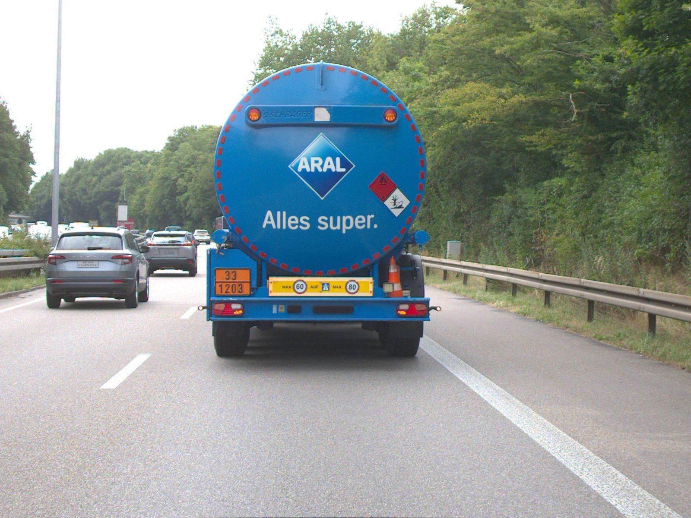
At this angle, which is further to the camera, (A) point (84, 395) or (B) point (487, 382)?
(B) point (487, 382)

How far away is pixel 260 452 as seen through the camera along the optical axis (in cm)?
1020

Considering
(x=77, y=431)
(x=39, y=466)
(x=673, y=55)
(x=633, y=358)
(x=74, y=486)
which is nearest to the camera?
(x=74, y=486)

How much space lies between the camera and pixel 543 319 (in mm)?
26170

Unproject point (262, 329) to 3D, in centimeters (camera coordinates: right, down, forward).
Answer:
(-97, 82, 1735)

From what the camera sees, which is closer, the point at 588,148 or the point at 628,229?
the point at 628,229

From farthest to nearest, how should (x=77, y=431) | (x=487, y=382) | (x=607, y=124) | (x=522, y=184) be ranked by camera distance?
(x=522, y=184) > (x=607, y=124) > (x=487, y=382) > (x=77, y=431)

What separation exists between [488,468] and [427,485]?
839mm

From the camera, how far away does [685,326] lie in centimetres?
2204

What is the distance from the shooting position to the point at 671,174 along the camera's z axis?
32.7m

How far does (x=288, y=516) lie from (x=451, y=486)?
4.26 ft

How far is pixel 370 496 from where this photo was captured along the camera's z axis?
338 inches

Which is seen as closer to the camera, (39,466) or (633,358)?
(39,466)

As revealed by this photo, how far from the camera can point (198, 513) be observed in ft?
26.5

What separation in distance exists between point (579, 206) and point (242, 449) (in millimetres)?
34709

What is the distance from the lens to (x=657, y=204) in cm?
3473

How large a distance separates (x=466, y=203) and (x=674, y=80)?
29842 millimetres

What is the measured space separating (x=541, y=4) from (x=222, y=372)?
26.7m

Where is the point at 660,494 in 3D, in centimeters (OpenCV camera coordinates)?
(187, 138, 879)

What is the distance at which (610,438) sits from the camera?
1118cm

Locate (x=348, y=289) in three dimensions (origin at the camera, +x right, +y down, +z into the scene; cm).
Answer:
(3, 31, 1546)

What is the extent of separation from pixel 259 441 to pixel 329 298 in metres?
4.82

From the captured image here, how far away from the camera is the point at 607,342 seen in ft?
66.7
